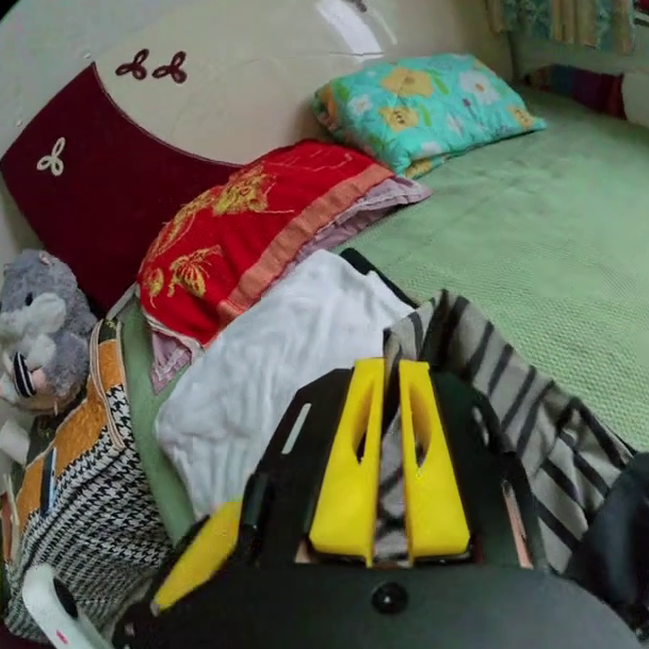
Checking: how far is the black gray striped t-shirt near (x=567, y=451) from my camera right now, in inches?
8.8 in

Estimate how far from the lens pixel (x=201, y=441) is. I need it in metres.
0.378 m

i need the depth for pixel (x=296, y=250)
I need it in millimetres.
606 mm

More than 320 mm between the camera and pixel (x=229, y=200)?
yes

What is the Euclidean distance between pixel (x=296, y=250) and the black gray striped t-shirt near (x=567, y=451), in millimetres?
569 mm

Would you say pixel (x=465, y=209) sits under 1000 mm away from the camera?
yes

